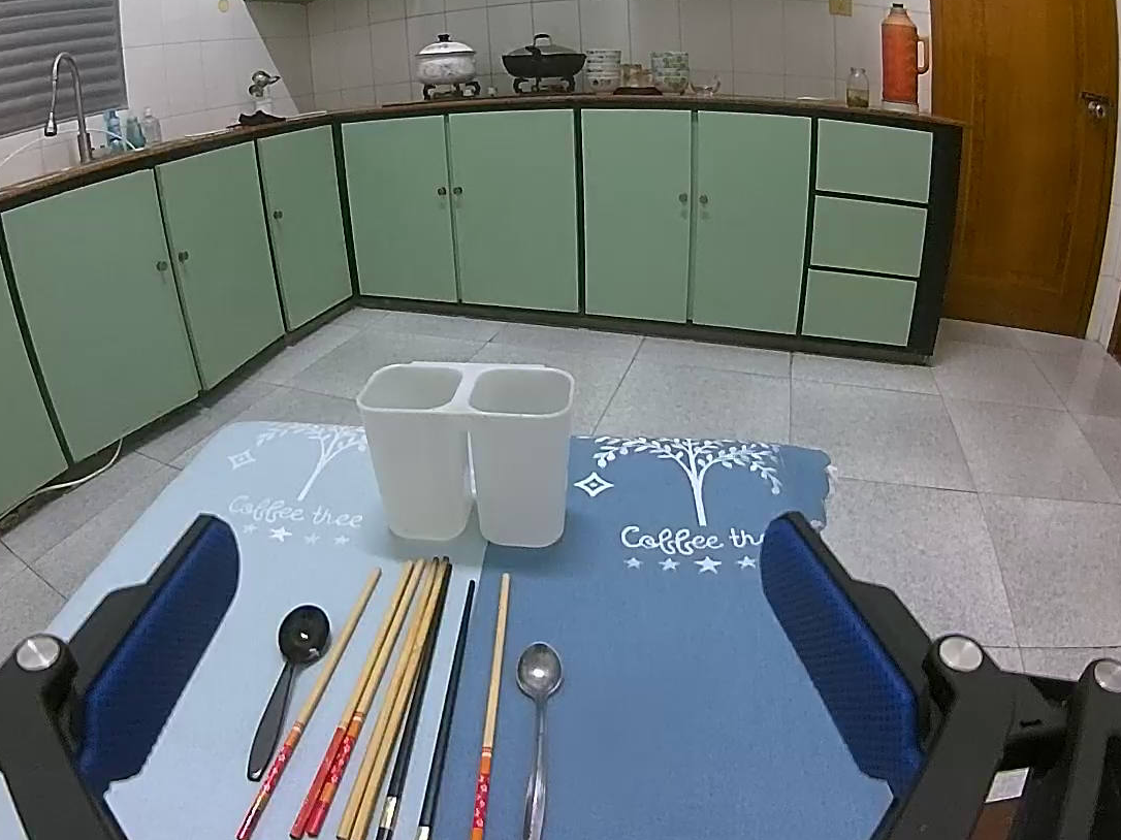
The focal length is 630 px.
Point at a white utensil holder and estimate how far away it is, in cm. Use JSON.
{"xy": [438, 422], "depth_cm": 42.8}
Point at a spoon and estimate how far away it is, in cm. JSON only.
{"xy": [306, 627], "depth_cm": 38.1}
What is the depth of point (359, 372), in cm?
197.0
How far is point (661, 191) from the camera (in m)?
1.87
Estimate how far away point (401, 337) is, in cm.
218.5
